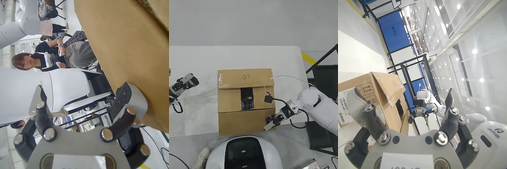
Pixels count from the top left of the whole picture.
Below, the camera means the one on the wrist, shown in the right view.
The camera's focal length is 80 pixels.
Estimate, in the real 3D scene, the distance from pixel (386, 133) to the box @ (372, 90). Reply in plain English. Close to 17 centimeters.
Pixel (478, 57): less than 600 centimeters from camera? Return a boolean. True
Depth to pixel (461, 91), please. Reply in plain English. Maybe 533 centimeters.
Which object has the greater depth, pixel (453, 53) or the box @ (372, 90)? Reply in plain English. The more distant is pixel (453, 53).
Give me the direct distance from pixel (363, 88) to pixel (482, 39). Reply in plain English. Approximately 516 centimeters.
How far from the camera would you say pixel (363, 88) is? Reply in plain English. Roughly 18 centimeters.
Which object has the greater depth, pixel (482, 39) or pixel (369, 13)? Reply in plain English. pixel (482, 39)
